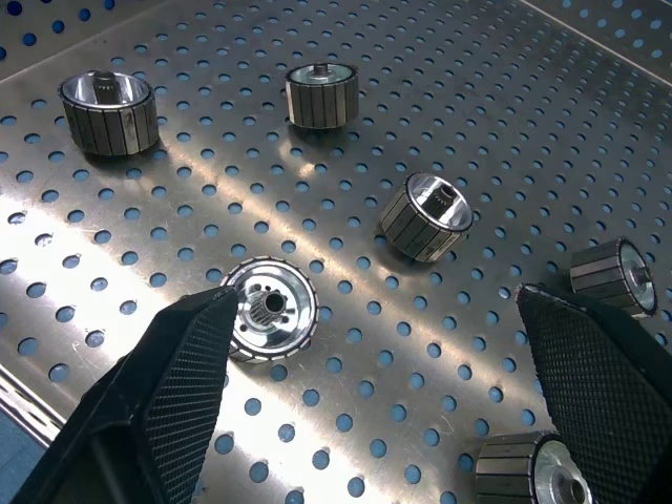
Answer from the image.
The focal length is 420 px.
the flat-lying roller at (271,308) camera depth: 15.1 cm
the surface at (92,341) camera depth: 15.7 cm
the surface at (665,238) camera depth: 24.9 cm
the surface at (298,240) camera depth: 19.7 cm
